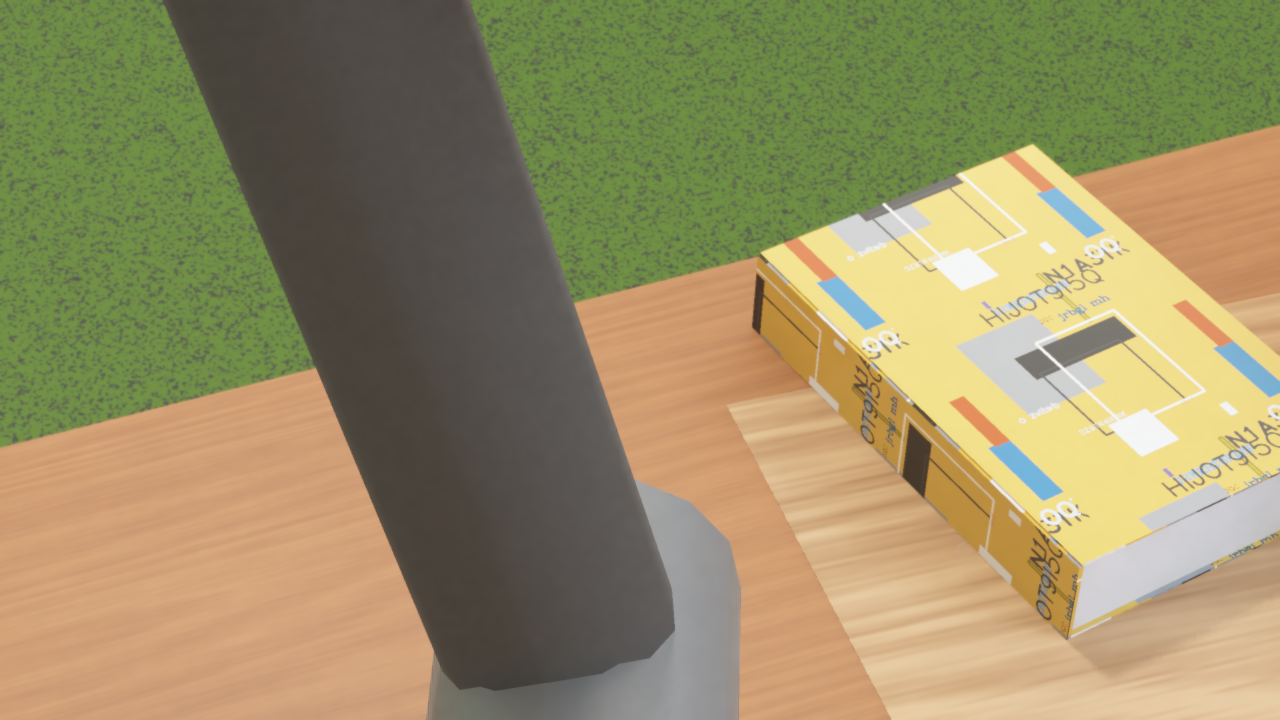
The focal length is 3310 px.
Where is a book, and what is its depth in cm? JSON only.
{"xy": [1038, 383], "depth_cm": 113.0}
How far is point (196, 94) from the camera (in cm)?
282.6
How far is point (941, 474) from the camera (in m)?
1.12
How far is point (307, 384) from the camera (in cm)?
116.7
